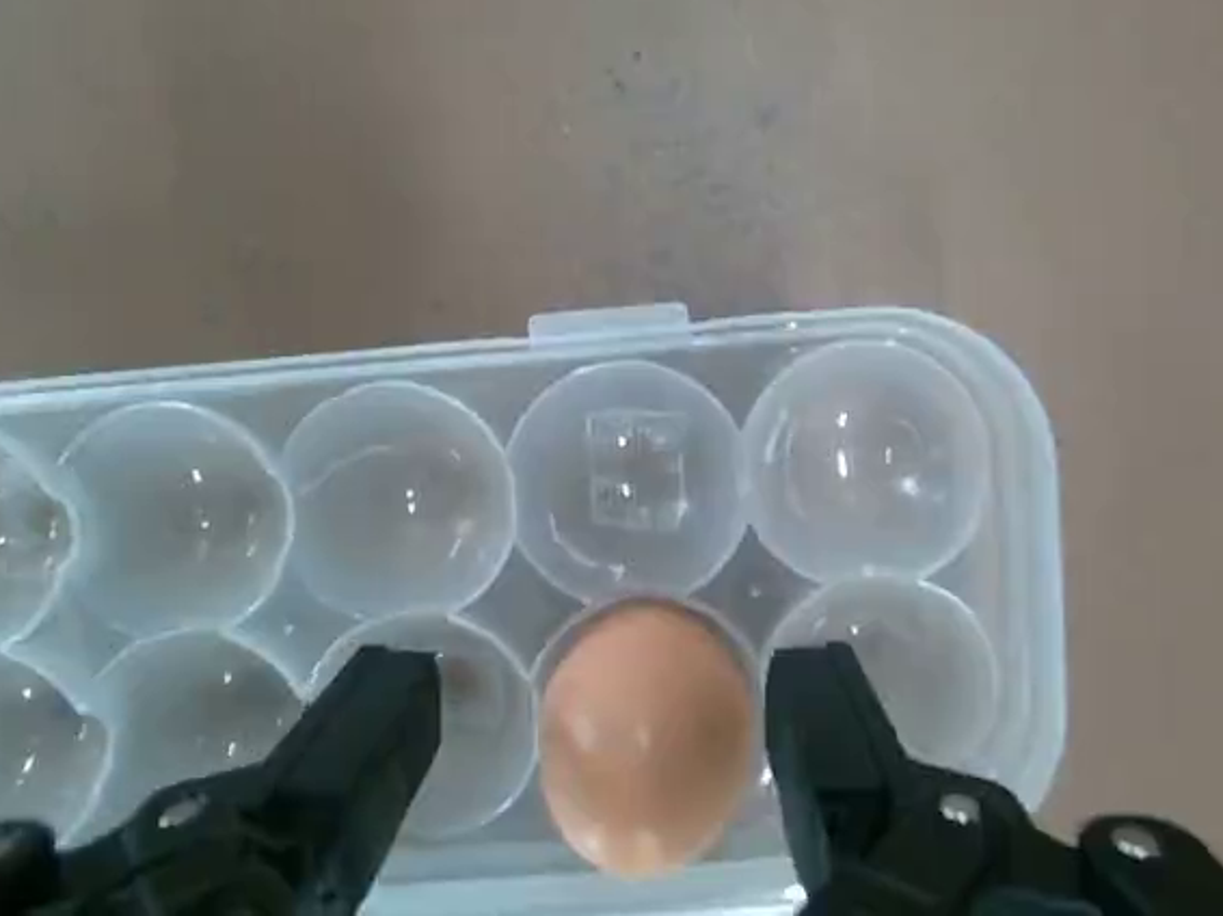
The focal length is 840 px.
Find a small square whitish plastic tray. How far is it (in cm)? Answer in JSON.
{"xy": [191, 536], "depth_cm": 18.6}
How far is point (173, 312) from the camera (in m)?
0.20
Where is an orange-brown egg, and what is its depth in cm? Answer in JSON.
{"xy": [647, 711], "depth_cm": 15.8}
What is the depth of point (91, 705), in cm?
17.7
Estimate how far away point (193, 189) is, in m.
0.19
